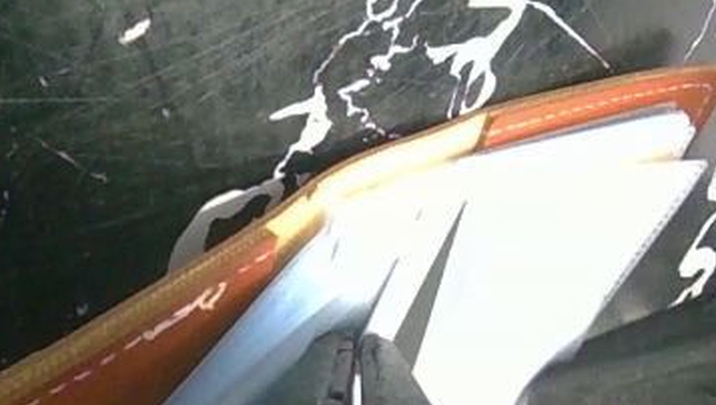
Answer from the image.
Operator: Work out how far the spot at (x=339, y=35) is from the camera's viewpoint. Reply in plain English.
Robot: 102 millimetres from the camera.
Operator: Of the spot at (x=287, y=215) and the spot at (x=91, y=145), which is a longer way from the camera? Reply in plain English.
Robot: That's the spot at (x=287, y=215).
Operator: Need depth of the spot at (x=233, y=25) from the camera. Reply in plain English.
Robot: Looks like 92 millimetres.
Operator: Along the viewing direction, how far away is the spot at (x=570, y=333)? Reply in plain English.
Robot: Its depth is about 188 millimetres.
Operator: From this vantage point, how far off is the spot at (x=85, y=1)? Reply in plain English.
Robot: The spot at (x=85, y=1) sits about 80 millimetres away.
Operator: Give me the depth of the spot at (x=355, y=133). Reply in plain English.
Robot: I'd say 116 millimetres.
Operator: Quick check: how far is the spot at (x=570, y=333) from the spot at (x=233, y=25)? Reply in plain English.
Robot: approx 123 millimetres
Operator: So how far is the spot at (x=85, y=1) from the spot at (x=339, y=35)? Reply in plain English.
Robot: The distance is about 32 millimetres.
